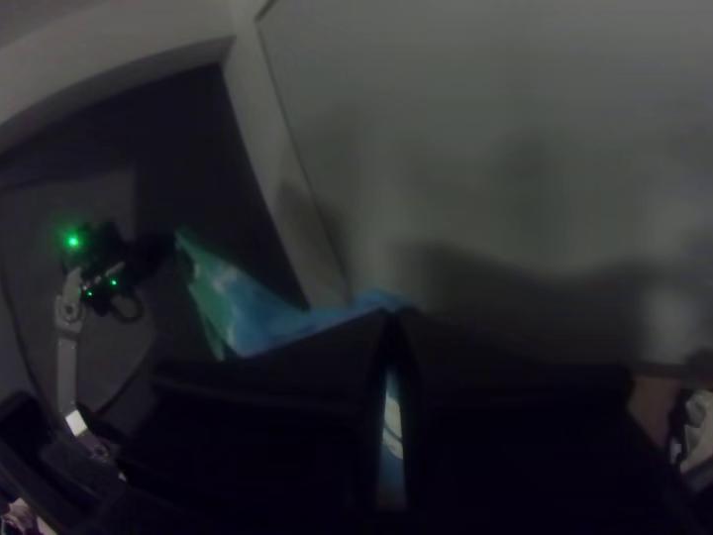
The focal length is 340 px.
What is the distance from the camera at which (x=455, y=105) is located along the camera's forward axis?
27.03 inches

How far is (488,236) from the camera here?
79.6 centimetres

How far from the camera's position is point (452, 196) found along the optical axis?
82.8 centimetres

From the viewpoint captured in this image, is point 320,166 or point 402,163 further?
point 320,166

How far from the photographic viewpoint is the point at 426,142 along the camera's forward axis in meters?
0.802

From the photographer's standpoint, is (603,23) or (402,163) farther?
(402,163)

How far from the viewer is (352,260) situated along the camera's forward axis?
4.465 ft

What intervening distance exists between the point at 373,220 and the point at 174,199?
1.068 m

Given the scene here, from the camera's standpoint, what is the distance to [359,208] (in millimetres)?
1162

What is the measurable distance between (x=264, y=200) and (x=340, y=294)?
680mm

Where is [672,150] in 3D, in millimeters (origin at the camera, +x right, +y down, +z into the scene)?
(536, -184, 364)

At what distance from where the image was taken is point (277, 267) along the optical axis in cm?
189.6

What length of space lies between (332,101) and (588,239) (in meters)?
0.853

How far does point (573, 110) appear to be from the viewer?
0.484 m

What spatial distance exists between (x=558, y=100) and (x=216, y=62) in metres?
1.719

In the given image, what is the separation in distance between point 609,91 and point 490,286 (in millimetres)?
587

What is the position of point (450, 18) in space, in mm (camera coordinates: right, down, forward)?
(190, -536, 570)

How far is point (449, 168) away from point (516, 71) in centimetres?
30.5

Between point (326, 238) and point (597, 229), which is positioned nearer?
point (597, 229)

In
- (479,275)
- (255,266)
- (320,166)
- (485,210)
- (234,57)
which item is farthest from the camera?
(255,266)

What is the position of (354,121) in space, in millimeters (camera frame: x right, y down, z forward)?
(-14, -444, 975)

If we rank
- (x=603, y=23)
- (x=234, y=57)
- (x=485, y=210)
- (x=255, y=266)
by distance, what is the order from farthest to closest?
(x=255, y=266) > (x=234, y=57) > (x=485, y=210) > (x=603, y=23)

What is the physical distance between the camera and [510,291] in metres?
0.823
